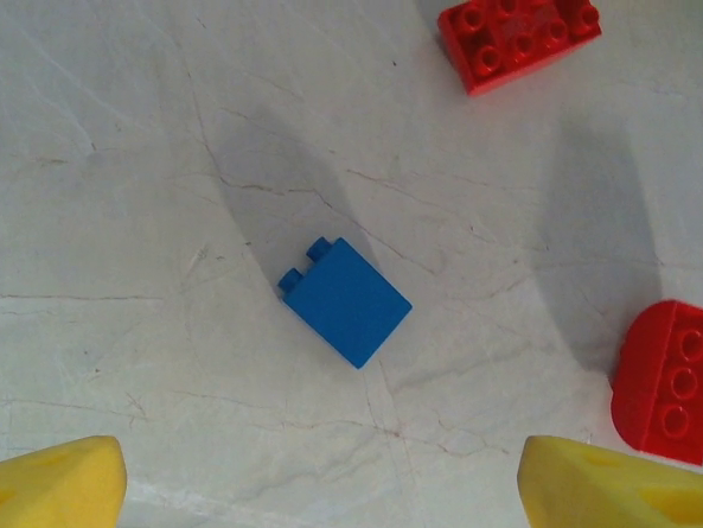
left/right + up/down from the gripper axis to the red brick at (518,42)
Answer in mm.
77 millimeters to the right; 79 millimeters up.
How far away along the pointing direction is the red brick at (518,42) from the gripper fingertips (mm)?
134 millimeters.
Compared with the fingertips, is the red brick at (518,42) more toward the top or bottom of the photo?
Top.
